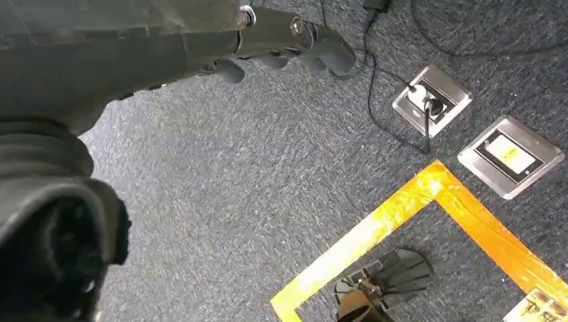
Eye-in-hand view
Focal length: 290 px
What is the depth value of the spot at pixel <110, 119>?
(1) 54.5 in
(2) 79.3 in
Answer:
(1)
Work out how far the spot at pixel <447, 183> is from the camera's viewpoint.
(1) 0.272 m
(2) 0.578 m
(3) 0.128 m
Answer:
(2)
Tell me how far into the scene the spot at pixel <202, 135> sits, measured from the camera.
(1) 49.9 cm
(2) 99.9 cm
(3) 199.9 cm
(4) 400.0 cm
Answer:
(2)
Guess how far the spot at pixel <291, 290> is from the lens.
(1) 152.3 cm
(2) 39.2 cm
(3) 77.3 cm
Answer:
(3)
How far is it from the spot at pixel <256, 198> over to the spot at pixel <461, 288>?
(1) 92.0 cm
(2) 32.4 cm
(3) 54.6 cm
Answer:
(3)
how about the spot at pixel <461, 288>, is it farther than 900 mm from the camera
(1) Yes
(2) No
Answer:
(2)
